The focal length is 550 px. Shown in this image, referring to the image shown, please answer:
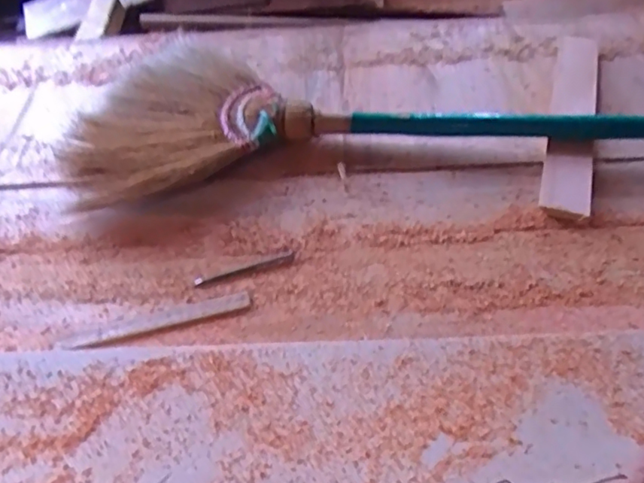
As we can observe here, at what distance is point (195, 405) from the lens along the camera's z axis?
0.441m

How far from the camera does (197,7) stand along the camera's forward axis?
107.3 cm

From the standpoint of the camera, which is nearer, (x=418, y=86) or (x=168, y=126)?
(x=168, y=126)

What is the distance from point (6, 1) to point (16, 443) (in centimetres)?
95.1

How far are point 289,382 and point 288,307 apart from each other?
0.087m

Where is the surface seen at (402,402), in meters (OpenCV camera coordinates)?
(0.064, 0.128, 0.435)

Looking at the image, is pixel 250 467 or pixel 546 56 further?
pixel 546 56

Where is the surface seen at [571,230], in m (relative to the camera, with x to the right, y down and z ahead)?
(0.252, -0.011, 0.553)

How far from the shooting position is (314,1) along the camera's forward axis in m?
1.072

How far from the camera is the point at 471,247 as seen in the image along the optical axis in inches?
21.59

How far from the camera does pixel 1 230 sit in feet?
1.939

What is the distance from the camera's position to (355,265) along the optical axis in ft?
1.777

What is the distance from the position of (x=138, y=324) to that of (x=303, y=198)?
8.51 inches

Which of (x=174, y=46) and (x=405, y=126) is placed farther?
(x=174, y=46)

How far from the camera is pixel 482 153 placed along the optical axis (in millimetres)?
630

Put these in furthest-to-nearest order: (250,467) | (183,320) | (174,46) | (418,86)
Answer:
(174,46) → (418,86) → (183,320) → (250,467)

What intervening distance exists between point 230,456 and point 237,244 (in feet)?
0.721

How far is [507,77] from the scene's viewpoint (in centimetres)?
71.2

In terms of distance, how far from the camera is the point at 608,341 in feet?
1.502

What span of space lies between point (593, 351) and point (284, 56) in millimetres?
542

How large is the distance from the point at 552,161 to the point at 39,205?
1.866ft

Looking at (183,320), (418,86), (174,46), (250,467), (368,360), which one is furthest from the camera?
(174,46)

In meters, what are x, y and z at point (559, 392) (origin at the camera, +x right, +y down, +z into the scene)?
(0.188, 0.119, 0.433)
